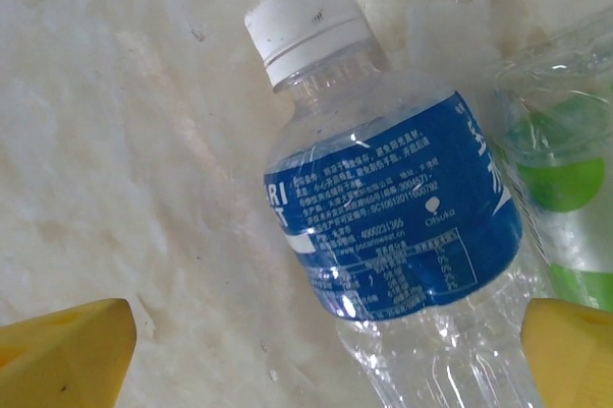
Query: Spin the picture a full turn in its own plane. Which side of the white cap at pixel (307, 21) is the green-labelled bottle at pixel (580, 175) on then, right or left?
Result: right
Query: If you spun the picture half a turn, which of the white cap at pixel (307, 21) or the green-labelled bottle at pixel (580, 175) would sit higher in the frame?
Result: the green-labelled bottle
Query: Ranking the objects by how close they appear to the image's bottom edge, closest first, does the blue-labelled bottle at pixel (397, 215) rank above the white cap at pixel (307, 21)?
Result: yes
Query: In a mirrored, selfie-style preview of this shot, which way from the green-labelled bottle at pixel (580, 175) is the blue-labelled bottle at pixel (397, 215): right or left?
Result: right
